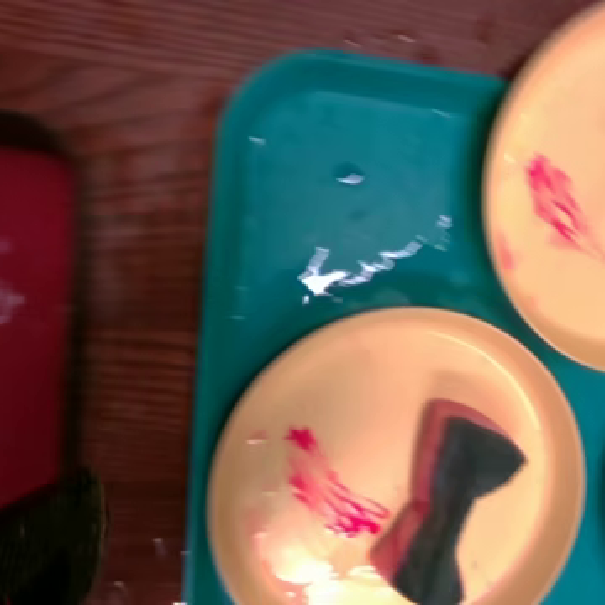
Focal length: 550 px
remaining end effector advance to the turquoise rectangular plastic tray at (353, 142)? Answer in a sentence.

The approach depth from the fingertips to the turquoise rectangular plastic tray at (353, 142) is about 202 millimetres.

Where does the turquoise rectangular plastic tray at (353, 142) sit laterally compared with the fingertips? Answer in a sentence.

The sideways correction needed to align the end effector with the turquoise rectangular plastic tray at (353, 142) is 8 millimetres left.

